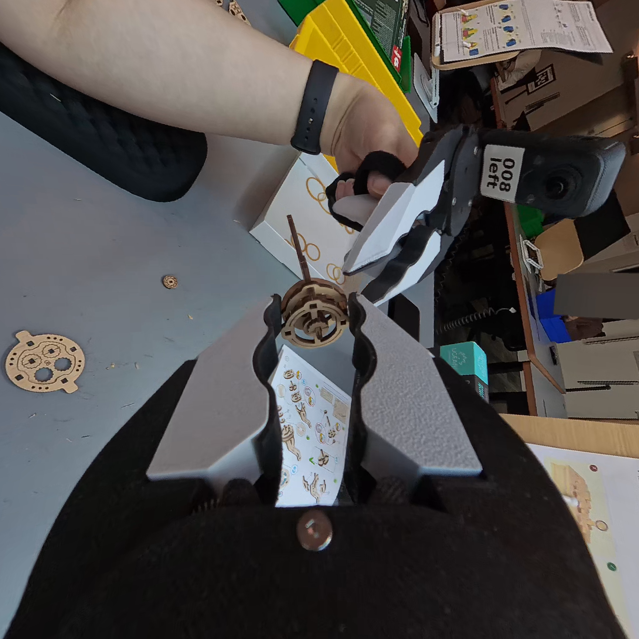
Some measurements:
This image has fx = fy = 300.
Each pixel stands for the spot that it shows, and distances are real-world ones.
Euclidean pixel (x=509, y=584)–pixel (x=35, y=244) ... 0.312 meters
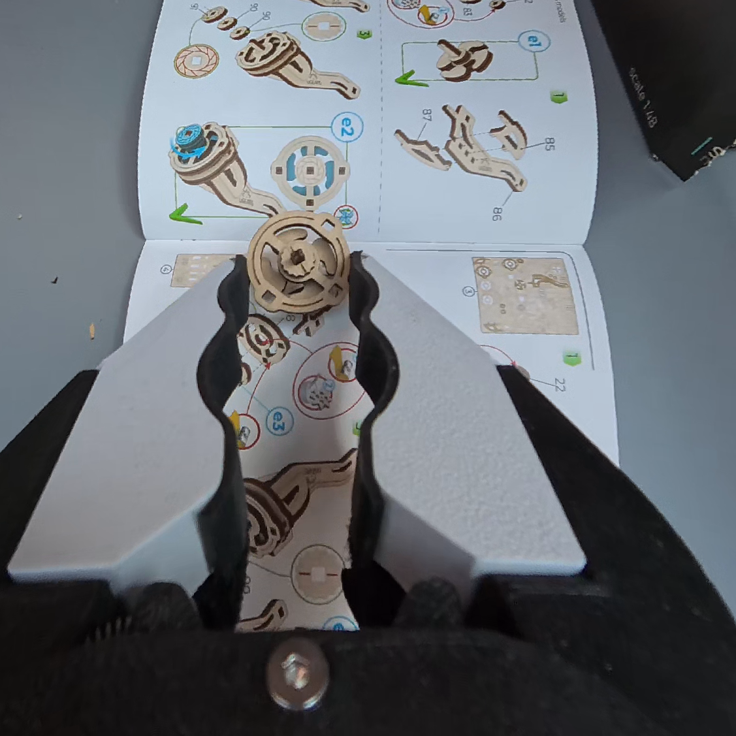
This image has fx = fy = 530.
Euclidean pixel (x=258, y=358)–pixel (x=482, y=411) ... 0.083 meters
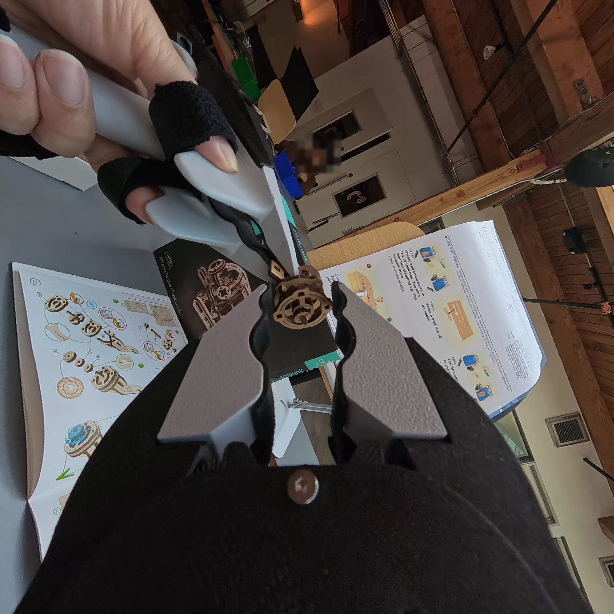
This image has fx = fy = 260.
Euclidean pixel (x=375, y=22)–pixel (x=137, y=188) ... 6.859 meters
